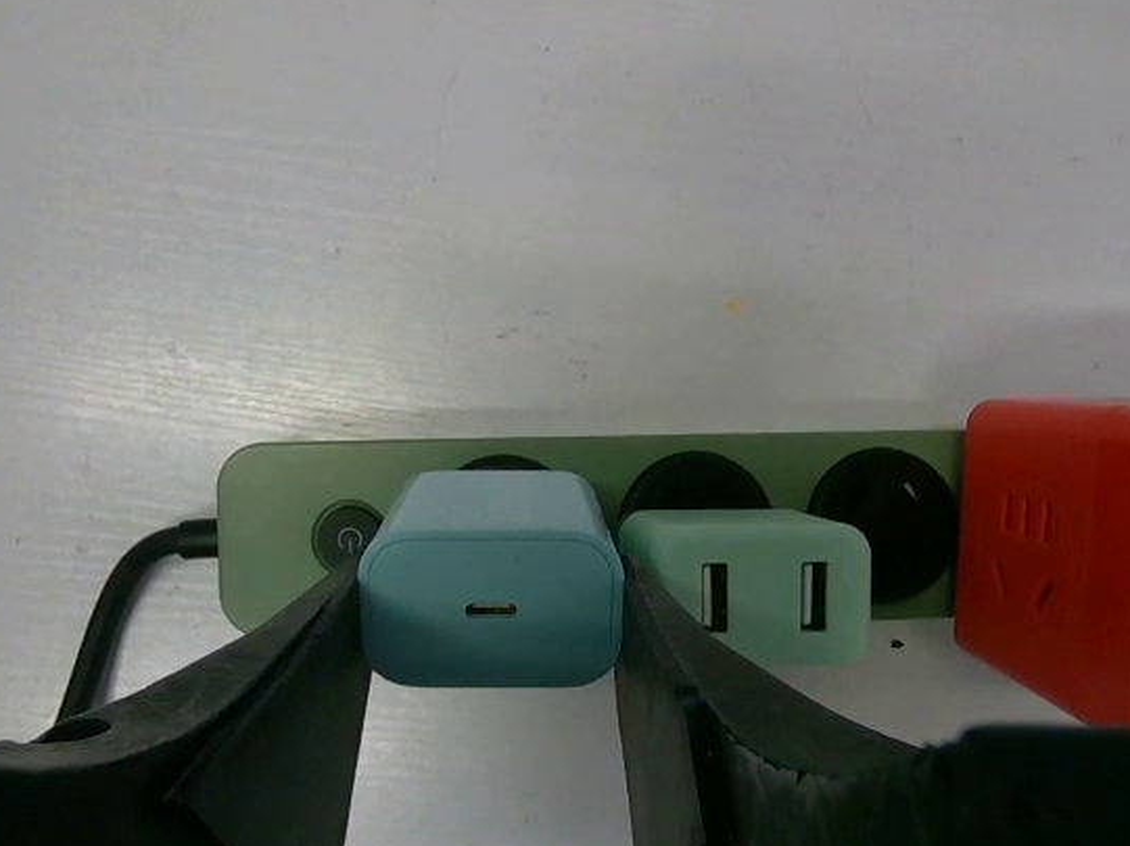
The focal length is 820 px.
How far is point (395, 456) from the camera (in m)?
0.187
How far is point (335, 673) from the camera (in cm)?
11.8
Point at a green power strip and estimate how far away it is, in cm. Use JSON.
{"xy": [289, 498], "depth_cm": 18.7}
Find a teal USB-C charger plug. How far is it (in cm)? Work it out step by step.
Position in the image: (489, 573)
Edges: (360, 578), (623, 578)
Size in pixels = 623 − 360 = 263 px
Physical size ≈ 4.2 cm
Depth = focal length × physical size / size in pixels = 820 × 4.2 / 263 = 13.1 cm
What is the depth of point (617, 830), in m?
0.219
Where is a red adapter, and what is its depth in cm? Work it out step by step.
Position in the image: (1064, 573)
Edges: (1064, 402), (1064, 709)
Size in pixels = 709 − 402 = 307 px
Physical size ≈ 6.0 cm
Depth = focal length × physical size / size in pixels = 820 × 6.0 / 307 = 16.0 cm
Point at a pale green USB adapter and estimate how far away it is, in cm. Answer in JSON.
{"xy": [778, 581], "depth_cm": 14.6}
